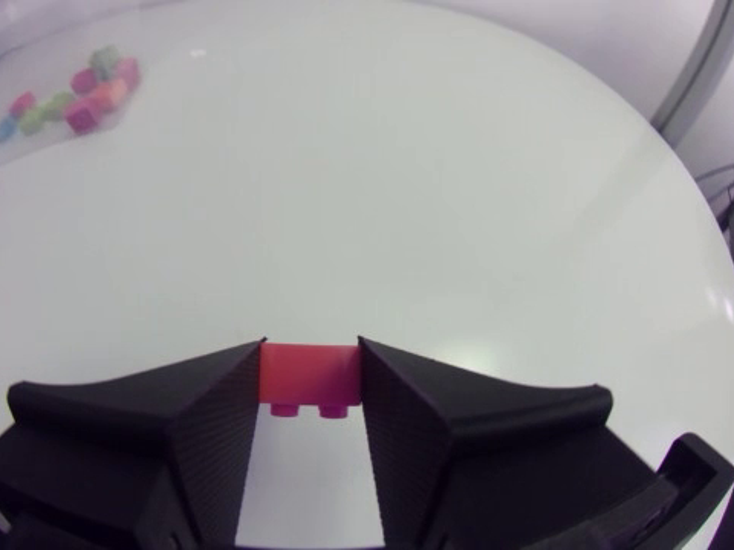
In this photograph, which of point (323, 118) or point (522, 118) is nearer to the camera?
point (323, 118)

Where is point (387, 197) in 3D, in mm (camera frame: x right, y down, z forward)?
(16, -57, 255)

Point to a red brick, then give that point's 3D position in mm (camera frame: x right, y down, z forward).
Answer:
(311, 375), at (-18, 33, 111)

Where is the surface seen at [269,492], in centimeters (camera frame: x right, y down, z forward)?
(-4.8, 11.9, 15.7)

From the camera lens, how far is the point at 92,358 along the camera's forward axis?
6.67 inches

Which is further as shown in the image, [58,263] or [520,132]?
[520,132]

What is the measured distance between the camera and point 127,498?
1.05 inches

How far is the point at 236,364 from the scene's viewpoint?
75 mm

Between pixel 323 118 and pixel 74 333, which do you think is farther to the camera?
pixel 323 118

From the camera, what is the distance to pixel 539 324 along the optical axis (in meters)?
0.223

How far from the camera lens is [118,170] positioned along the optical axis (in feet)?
0.785

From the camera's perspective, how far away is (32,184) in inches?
8.68

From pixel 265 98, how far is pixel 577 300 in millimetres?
330

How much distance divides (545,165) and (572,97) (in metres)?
0.213

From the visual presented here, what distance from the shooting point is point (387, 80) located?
1.092ft

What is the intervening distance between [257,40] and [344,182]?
28.0 centimetres

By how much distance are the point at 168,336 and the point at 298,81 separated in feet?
0.912

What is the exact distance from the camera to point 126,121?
269mm
